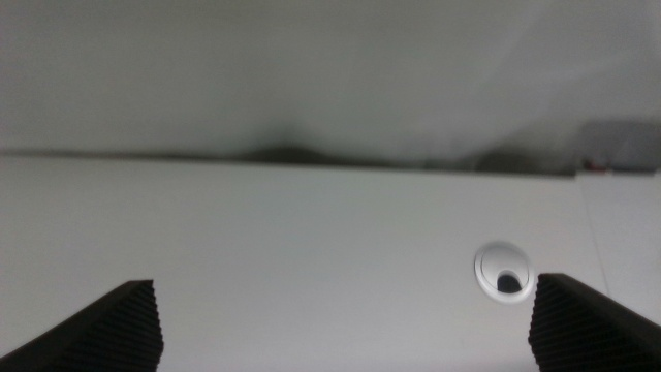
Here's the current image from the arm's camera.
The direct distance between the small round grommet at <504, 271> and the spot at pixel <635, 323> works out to 37.0 cm.
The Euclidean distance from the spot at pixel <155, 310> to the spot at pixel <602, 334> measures 10.0 cm.
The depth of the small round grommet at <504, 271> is 43.8 cm.
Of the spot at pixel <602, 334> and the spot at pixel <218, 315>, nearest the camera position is the spot at pixel <602, 334>.
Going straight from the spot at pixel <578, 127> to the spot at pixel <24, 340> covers 55.5 cm.
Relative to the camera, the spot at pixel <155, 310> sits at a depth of 11.8 cm.
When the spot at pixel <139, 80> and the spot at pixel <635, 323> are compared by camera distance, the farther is the spot at pixel <139, 80>.
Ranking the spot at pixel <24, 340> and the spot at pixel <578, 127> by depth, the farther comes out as the spot at pixel <578, 127>.
